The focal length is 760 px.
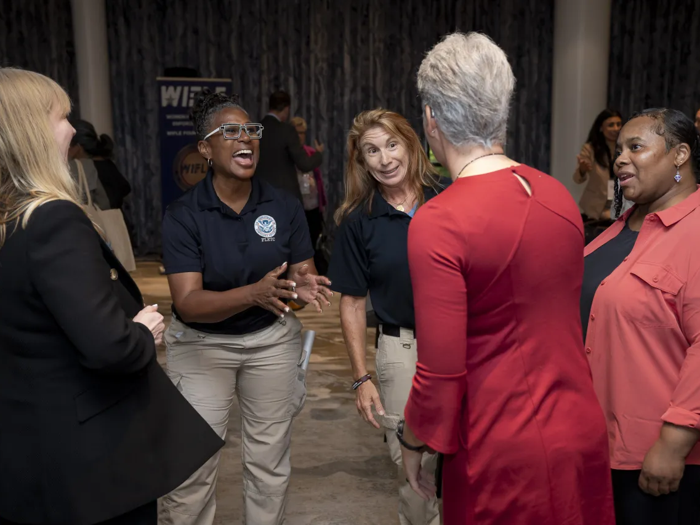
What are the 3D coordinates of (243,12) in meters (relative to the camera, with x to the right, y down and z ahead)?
(-1.26, -2.95, 9.02)

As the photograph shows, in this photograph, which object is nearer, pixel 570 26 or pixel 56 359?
pixel 56 359

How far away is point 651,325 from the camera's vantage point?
1.77 metres

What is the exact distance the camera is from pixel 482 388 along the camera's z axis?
1.36m

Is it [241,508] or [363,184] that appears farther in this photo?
[241,508]

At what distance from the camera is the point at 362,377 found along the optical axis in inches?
88.9

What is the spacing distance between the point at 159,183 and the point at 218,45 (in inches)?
70.8

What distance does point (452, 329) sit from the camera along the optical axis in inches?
50.4

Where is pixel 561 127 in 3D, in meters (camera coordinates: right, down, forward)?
(2.40, -1.54, 8.69)

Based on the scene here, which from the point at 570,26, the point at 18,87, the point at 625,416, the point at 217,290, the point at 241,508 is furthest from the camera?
the point at 570,26

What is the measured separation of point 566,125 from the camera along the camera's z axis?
28.2ft

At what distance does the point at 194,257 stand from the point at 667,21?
8.94 m

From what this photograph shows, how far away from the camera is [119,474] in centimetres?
156

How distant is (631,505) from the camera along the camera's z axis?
5.95ft

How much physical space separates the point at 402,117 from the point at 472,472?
133 centimetres

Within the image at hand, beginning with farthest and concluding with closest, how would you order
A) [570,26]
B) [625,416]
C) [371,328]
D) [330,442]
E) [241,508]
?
[570,26] → [371,328] → [330,442] → [241,508] → [625,416]

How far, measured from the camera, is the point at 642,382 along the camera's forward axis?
1.79 meters

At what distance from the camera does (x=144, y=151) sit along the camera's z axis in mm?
9161

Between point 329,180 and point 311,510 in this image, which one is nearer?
point 311,510

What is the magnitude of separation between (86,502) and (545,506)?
0.89 metres

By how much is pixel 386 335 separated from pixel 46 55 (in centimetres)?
792

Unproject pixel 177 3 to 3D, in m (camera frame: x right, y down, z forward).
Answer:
(-2.01, -3.03, 8.91)

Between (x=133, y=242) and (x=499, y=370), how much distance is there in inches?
327
